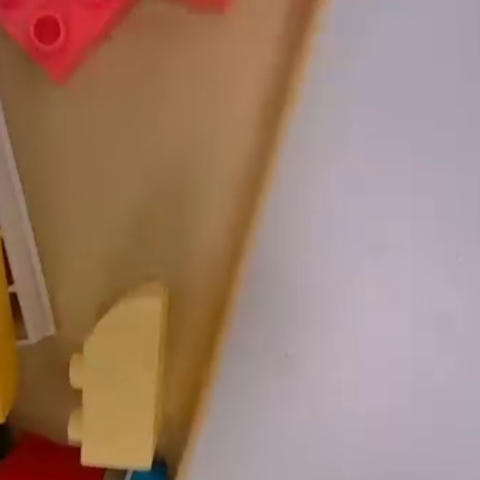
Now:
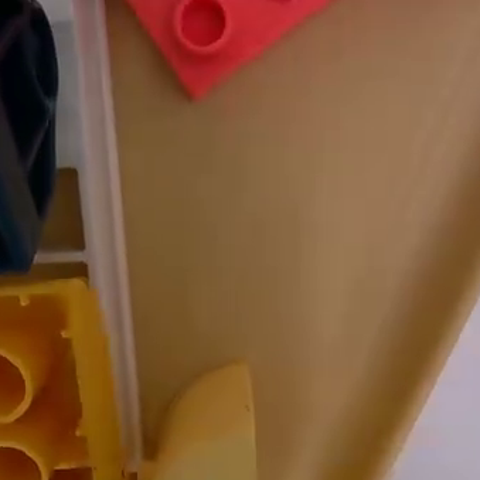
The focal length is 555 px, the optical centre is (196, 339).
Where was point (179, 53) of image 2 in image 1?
[35, 50]
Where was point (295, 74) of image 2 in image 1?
[117, 60]
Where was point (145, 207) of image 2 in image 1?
[30, 158]
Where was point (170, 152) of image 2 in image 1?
[42, 119]
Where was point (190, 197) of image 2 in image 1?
[59, 149]
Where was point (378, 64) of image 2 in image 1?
[170, 48]
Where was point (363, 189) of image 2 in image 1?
[173, 132]
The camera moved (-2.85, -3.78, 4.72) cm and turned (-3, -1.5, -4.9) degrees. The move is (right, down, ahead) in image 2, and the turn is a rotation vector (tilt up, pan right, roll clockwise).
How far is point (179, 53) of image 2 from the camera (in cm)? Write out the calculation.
In image 1: (35, 50)
Lens distortion: small
Corrected for the turn = (35, 50) rotated by (3, 1.5, 4.9) degrees = (73, 2)
Shift in x = 73 - 179 = -106 px
Pixels from centre = 73 - 196 = -123 px
Depth = (focal length × move right - pixels from centre × move ahead) / shift = (555 × (-2.85) - (-123) × 4.72) / (-106) = (-1581.75 - (-580.56)) / (-106) = -1001.19 / (-106) = 9.4 cm
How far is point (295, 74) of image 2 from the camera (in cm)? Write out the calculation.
In image 1: (117, 60)
Lens distortion: small
Corrected for the turn = (117, 60) rotated by (3, 1.5, 4.9) degrees = (156, 18)
Shift in x = 156 - 295 = -139 px
Pixels from centre = 156 - 196 = -40 px
Depth = (focal length × move right - pixels from centre × move ahead) / shift = (555 × (-2.85) - (-40) × 4.72) / (-139) = (-1581.75 - (-188.8)) / (-139) = -1392.95 / (-139) = 10.0 cm
